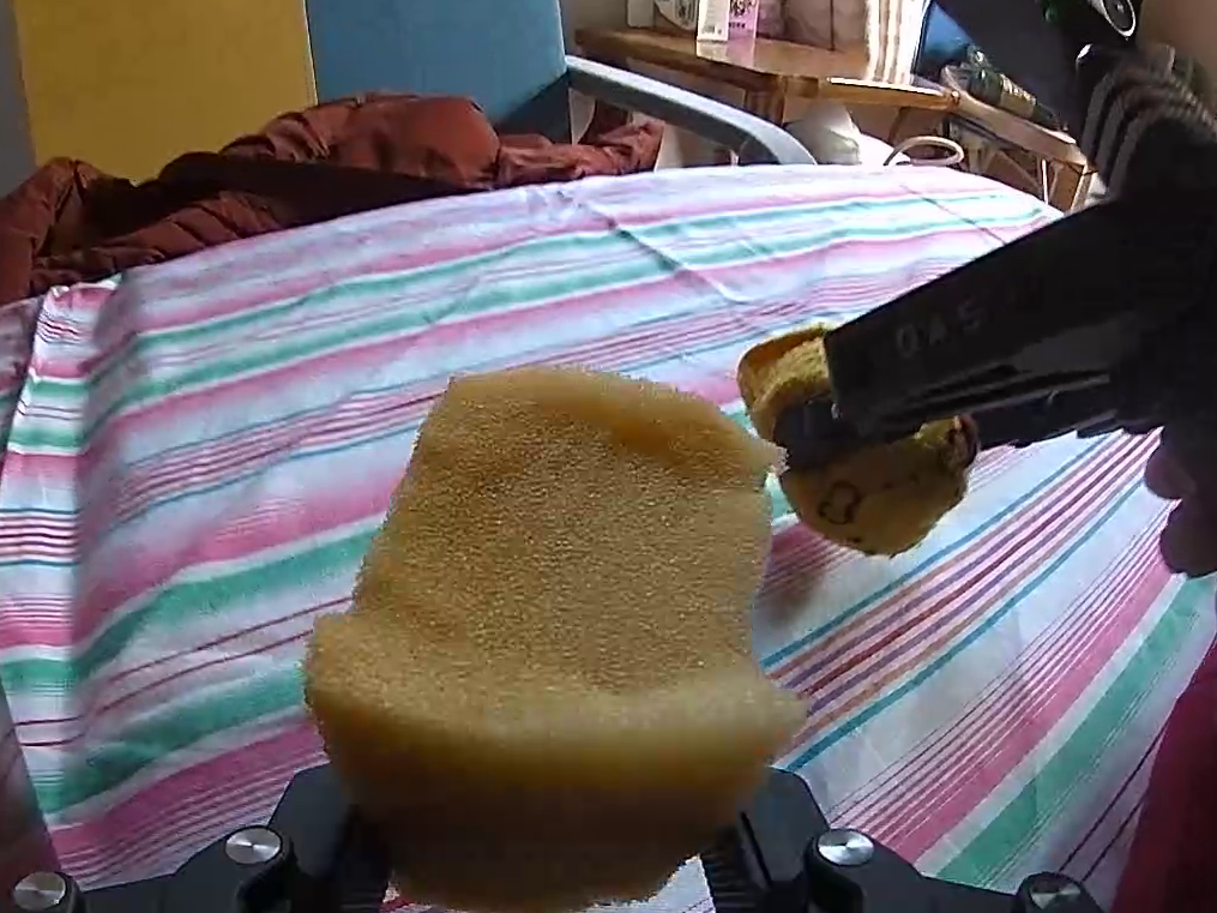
Q1. Is the thick yellow foam sponge block at (x=562, y=618) less broad than 10 cm? True or false?
A1. True

Q2. Does the thick yellow foam sponge block at (x=562, y=618) appear to the left or to the right of the sock in the frame?
A2. Left

Q3. Suppose the thick yellow foam sponge block at (x=562, y=618) doesn't move. Would the crumpled rust-brown garment at (x=321, y=163) have to travel farther from the camera or closer to the camera to reach it?
A3. Closer

Q4. I need the crumpled rust-brown garment at (x=321, y=163) at the sock. Do I move it left or right in the picture?
A4. Right

Q5. relative to the sock, is the crumpled rust-brown garment at (x=321, y=163) down or up in the photo
A5. Up

